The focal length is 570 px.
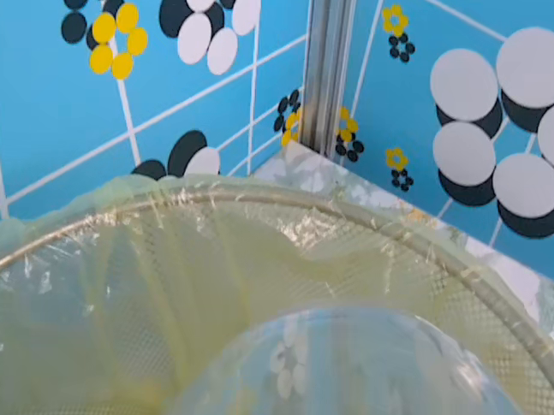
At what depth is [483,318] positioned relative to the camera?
0.777 ft

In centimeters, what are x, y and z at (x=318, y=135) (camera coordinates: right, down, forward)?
(5.9, -8.4, 74.7)

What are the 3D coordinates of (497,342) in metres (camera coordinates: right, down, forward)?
(0.095, 0.054, 0.232)

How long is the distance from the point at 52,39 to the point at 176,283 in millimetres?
201

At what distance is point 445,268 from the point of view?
24.8 centimetres

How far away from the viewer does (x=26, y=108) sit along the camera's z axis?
0.404 meters

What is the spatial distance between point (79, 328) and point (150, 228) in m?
0.053

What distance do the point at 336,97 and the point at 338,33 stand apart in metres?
0.080

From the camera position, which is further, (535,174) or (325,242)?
(535,174)

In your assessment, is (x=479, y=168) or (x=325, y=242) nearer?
(x=325, y=242)

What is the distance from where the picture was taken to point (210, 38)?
524 mm

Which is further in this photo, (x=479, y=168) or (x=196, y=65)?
(x=479, y=168)

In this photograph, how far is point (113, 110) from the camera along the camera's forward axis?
1.538 feet

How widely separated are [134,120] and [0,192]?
120 mm

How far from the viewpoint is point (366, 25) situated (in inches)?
26.56

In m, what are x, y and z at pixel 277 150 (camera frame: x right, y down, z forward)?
(0.007, -0.064, 0.719)

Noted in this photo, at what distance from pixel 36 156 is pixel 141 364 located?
0.198m

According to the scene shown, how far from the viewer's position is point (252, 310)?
295mm

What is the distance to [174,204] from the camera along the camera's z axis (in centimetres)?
27.1

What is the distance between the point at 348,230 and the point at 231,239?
0.186 feet

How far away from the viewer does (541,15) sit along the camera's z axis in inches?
21.42

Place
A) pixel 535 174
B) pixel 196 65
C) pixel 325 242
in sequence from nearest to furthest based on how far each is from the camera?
pixel 325 242
pixel 196 65
pixel 535 174

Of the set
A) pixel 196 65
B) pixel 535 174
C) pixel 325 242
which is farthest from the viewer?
pixel 535 174
